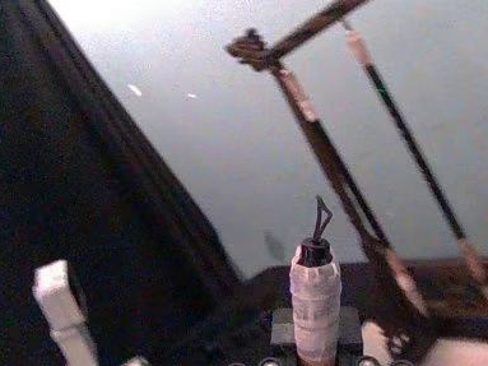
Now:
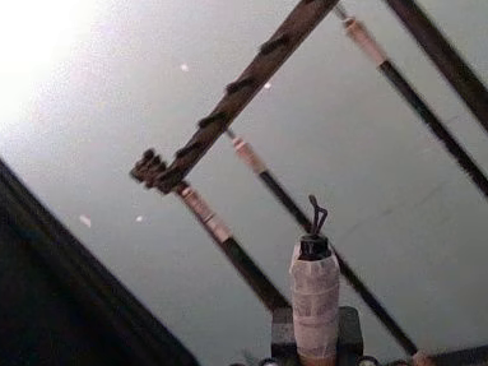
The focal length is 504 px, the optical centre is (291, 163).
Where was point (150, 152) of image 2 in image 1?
[252, 31]
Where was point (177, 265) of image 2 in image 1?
[220, 145]
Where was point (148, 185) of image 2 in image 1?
[242, 61]
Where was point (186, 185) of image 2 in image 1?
[282, 66]
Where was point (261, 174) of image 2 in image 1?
[368, 67]
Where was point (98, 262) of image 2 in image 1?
[139, 130]
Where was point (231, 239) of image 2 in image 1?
[317, 121]
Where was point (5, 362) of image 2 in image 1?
[51, 205]
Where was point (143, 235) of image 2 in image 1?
[191, 112]
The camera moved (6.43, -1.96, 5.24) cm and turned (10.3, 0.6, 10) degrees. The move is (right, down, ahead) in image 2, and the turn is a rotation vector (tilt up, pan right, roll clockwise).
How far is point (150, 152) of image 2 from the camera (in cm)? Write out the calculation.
In image 1: (252, 31)
Lens distortion: small
Corrected for the turn = (252, 31) rotated by (-10.3, -0.6, -10) degrees = (234, 133)
Disparity in x = 234 - 150 = 84 px
Pixels from centre = 234 - 291 = -57 px
Depth = (focal length * move right - pixels from centre * move ahead) / disparity = (504 * 6.43 - (-57) * 5.24) / 84 = (3240.72 - (-298.68)) / 84 = 3539.4 / 84 = 42.1 cm
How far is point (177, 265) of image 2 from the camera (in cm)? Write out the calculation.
In image 1: (220, 145)
Lens distortion: small
Corrected for the turn = (220, 145) rotated by (-10.3, -0.6, -10) degrees = (220, 249)
Disparity in x = 220 - 177 = 43 px
Pixels from centre = 220 - 291 = -71 px
Depth = (focal length * move right - pixels from centre * move ahead) / disparity = (504 * 6.43 - (-71) * 5.24) / 43 = (3240.72 - (-372.04)) / 43 = 3612.76 / 43 = 84.0 cm
